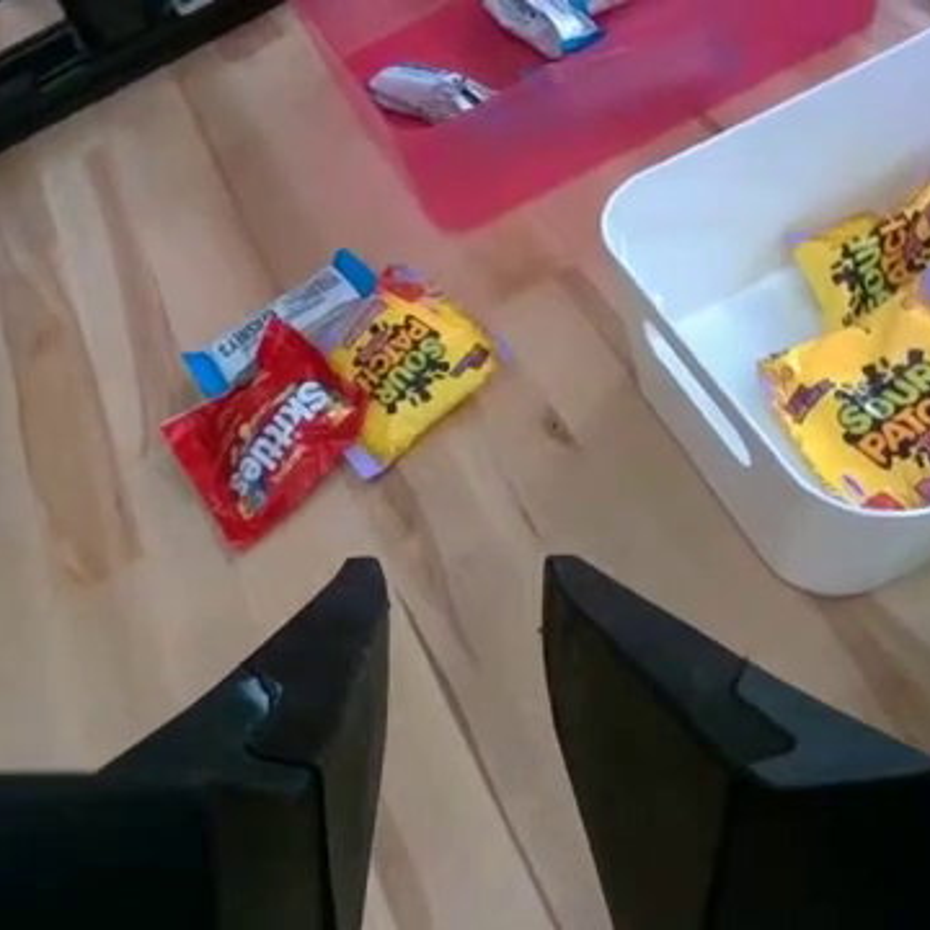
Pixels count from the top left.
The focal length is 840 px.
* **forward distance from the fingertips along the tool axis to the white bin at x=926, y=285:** 188 millimetres.
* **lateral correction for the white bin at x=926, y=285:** Right.
